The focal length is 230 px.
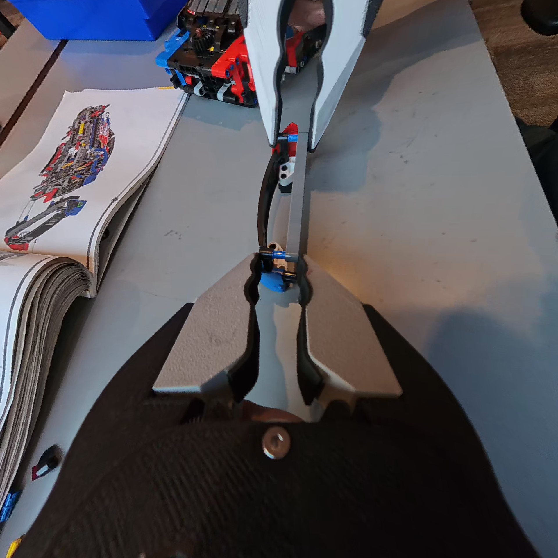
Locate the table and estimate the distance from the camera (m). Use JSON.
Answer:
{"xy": [423, 241], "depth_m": 0.164}

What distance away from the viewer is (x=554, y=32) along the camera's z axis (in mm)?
254

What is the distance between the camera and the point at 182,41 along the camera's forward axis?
0.232 metres

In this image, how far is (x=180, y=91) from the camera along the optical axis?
0.282 metres

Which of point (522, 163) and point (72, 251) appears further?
point (72, 251)

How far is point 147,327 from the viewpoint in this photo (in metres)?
0.180

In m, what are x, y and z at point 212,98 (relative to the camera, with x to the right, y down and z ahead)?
(-0.075, -0.204, 0.264)

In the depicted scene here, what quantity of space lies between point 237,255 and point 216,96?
0.650ft

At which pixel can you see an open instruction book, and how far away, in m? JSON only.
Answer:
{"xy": [60, 205], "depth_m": 0.222}

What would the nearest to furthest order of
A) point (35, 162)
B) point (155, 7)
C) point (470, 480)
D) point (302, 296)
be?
point (470, 480) → point (302, 296) → point (35, 162) → point (155, 7)

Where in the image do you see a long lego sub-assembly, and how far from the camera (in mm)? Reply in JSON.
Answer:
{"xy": [297, 199], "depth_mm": 150}

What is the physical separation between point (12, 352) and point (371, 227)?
0.838 feet

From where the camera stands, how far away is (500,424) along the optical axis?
12.1cm

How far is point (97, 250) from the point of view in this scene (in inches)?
7.70

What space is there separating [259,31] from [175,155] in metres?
0.143

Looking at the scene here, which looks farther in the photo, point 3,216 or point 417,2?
point 417,2

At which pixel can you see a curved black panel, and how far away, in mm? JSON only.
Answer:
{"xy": [265, 196], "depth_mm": 162}

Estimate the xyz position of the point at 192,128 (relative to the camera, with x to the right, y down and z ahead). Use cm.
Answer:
(-9.5, -16.4, 25.6)

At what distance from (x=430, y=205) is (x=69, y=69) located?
549 mm

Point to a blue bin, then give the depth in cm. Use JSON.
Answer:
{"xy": [91, 17], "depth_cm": 34.5}

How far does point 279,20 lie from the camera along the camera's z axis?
138mm

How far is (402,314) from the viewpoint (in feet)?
0.490
